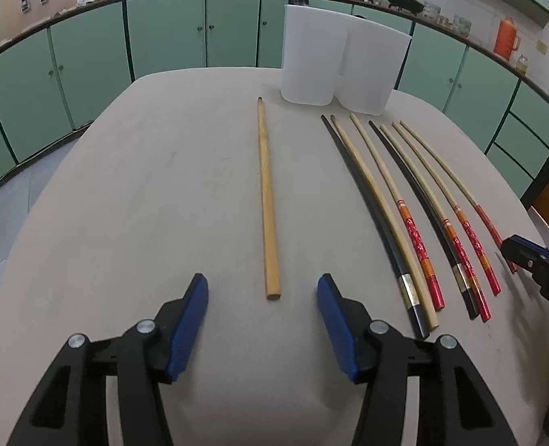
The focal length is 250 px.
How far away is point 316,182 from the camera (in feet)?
0.599

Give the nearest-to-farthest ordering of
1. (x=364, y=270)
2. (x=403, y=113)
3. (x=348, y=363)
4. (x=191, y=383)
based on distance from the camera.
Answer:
(x=348, y=363), (x=191, y=383), (x=364, y=270), (x=403, y=113)

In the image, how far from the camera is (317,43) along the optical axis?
0.214 m

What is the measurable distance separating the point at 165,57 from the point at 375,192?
1.540 m

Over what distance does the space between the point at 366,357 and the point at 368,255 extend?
0.286ft

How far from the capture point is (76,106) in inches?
37.31

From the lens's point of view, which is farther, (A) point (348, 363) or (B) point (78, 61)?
(B) point (78, 61)

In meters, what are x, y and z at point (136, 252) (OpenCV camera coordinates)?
(-0.080, 0.018, 0.129)

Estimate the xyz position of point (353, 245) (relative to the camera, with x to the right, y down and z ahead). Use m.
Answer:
(0.049, 0.014, 0.148)

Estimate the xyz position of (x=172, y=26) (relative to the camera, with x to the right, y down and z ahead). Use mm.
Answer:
(-577, -1137, 1010)

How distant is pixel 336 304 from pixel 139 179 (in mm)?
162

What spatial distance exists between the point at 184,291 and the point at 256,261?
0.138 feet

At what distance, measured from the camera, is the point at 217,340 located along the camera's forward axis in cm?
10.5

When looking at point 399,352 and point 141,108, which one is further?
point 141,108

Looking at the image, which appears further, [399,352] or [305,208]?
[305,208]

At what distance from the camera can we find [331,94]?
27.5cm

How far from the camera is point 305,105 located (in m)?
0.276

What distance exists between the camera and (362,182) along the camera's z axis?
186 mm

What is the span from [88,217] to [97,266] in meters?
0.045

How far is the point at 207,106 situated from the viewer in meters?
0.253

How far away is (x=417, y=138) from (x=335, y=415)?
1.005 ft

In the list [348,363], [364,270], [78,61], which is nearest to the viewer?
[348,363]

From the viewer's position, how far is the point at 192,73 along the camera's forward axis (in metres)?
0.335
